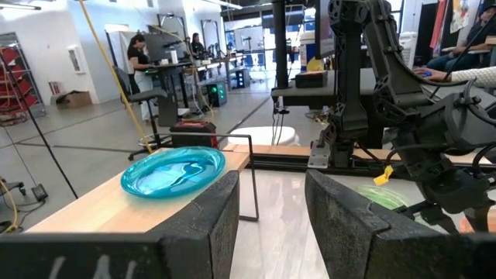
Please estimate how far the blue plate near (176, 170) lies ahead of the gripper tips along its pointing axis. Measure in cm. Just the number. 25.5
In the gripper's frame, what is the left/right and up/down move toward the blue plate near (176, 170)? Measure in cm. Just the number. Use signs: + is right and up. -12.6, -12.1
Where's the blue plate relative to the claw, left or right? left
